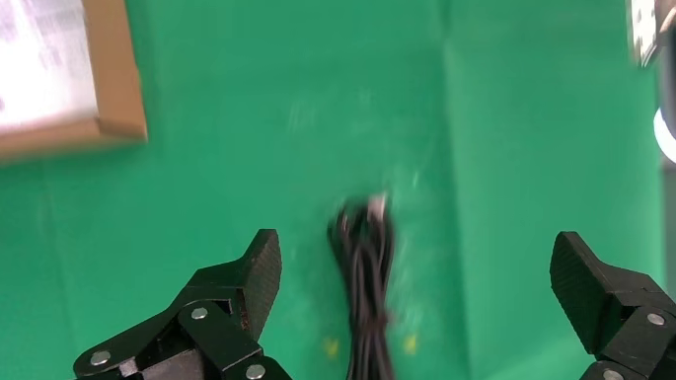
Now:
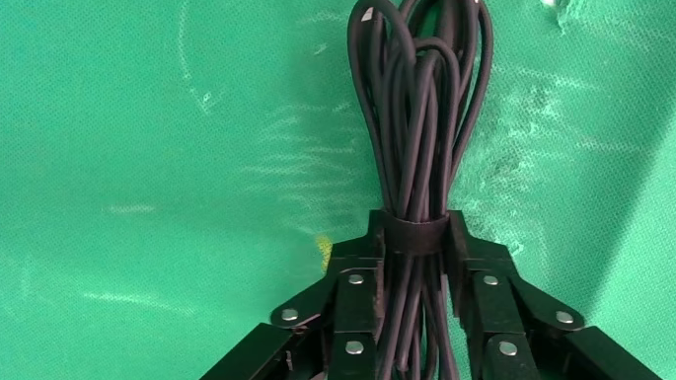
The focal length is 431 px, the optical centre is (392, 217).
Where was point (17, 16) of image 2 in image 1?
[161, 286]
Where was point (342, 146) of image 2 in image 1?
[317, 295]
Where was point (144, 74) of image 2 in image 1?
hidden
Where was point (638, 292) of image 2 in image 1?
[490, 318]
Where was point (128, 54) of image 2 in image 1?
hidden
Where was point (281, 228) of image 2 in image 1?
[302, 343]
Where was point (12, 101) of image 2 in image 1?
hidden
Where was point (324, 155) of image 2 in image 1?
[310, 302]
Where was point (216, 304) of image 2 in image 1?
out of view
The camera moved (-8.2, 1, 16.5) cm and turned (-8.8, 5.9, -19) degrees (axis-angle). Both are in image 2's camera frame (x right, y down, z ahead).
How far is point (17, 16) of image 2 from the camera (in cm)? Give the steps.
In image 1: (161, 286)
Lens distortion: small
With the camera's turn undone = (161, 286) rotated by (8.8, -5.9, 19) degrees = (101, 131)
Disparity in y = 131 - 16 = 115 px
Pixels from centre = 131 - 217 = -86 px
Depth = (focal length * move down - pixels from centre * move ahead) / disparity = (431 * 1 - (-86) * 16.5) / 115 = (431 - (-1419)) / 115 = 1850 / 115 = 16.1 cm
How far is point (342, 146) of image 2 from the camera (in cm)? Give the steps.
In image 1: (317, 295)
Lens distortion: small
With the camera's turn undone = (317, 295) rotated by (8.8, -5.9, 19) degrees = (261, 194)
Disparity in x = 261 - 342 = -81 px
Pixels from centre = 261 - 392 = -131 px
Depth = (focal length * move right - pixels from centre * move ahead) / disparity = (431 * (-8.2) - (-131) * 16.5) / (-81) = (-3534.2 - (-2161.5)) / (-81) = -1372.7 / (-81) = 16.9 cm
